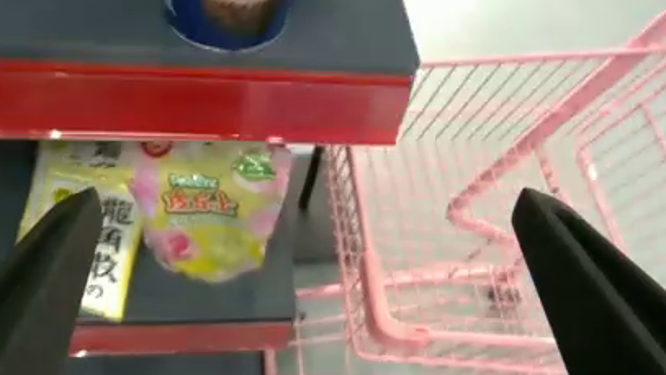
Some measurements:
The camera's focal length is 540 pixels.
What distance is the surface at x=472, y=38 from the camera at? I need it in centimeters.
The z-distance from the camera to the surface at x=472, y=38 is 197.9 cm.
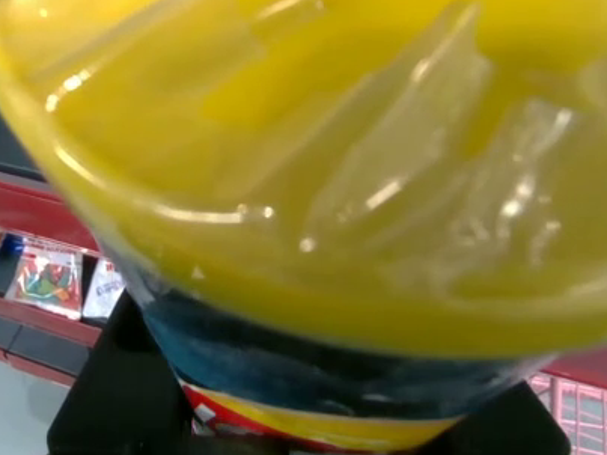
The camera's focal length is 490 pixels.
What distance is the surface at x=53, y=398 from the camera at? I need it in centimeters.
The z-distance from the camera to the surface at x=53, y=398 is 105.4 cm.
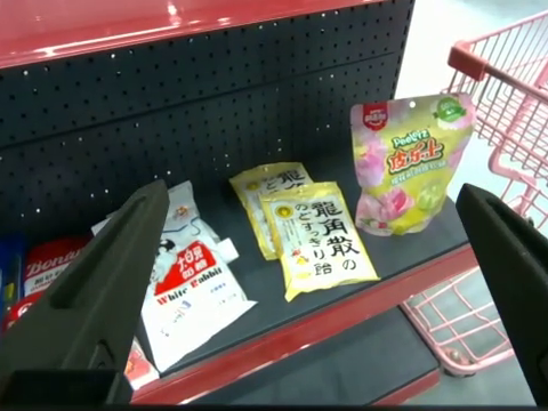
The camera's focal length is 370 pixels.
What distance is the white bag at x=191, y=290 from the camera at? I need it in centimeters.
The z-distance from the camera to the white bag at x=191, y=290 is 47.6 cm.
